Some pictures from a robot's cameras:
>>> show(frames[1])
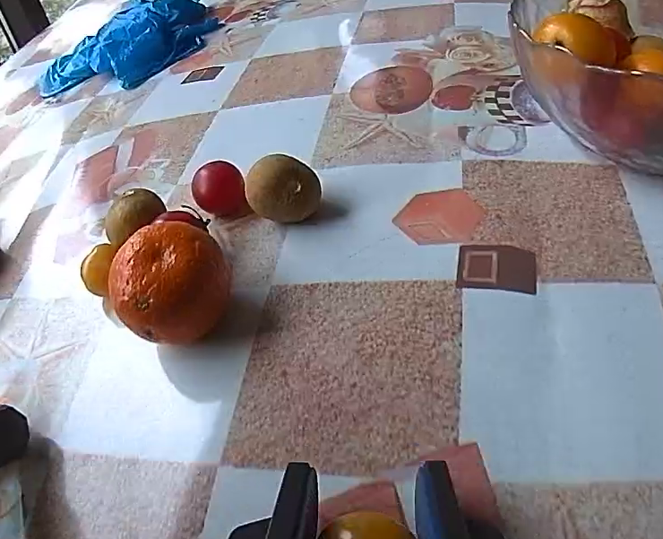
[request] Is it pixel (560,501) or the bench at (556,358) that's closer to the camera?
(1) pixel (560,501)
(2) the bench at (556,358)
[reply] (1) pixel (560,501)
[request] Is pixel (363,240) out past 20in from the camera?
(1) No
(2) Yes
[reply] (1) No
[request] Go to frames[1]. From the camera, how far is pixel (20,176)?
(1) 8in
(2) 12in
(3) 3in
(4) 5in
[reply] (2) 12in
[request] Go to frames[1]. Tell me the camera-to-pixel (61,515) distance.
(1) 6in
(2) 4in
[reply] (1) 6in
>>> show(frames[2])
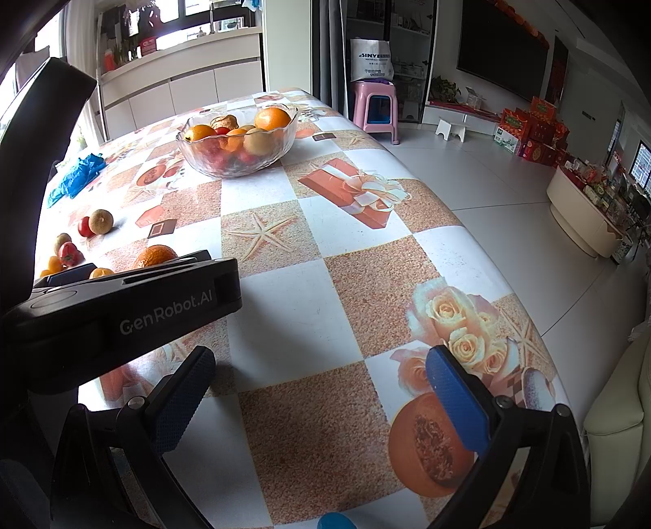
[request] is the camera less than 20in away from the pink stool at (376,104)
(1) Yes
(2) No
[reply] (2) No
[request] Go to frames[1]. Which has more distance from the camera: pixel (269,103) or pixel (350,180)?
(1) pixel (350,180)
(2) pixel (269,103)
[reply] (2) pixel (269,103)
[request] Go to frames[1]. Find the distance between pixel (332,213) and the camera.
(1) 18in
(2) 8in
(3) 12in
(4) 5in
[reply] (2) 8in
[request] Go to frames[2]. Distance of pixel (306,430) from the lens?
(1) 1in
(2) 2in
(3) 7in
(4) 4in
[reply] (4) 4in
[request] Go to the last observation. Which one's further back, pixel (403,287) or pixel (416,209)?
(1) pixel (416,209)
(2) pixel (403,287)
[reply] (1) pixel (416,209)
